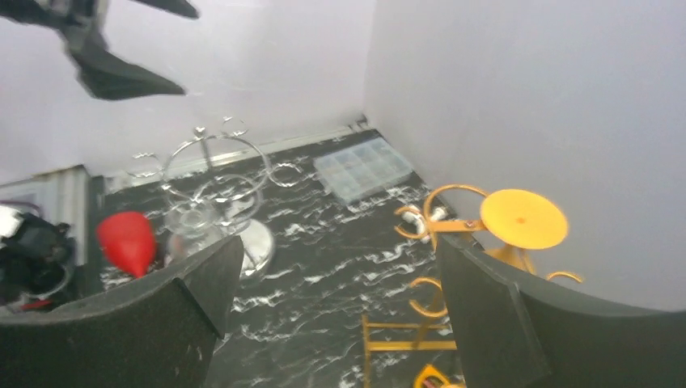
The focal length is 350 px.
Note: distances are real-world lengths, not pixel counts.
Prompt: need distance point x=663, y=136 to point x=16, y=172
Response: It comes to 45.1 inches.

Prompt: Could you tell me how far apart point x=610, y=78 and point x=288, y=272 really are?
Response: Just about 22.8 inches.

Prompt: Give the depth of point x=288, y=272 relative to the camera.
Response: About 25.9 inches.

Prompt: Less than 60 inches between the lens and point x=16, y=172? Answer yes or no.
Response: Yes.

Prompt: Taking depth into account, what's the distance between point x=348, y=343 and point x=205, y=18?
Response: approx 27.2 inches

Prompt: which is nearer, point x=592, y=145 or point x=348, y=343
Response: Point x=592, y=145 is in front.

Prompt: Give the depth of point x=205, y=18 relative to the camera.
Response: The depth is 28.1 inches.

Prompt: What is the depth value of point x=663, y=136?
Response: Point x=663, y=136 sits about 16.4 inches away.

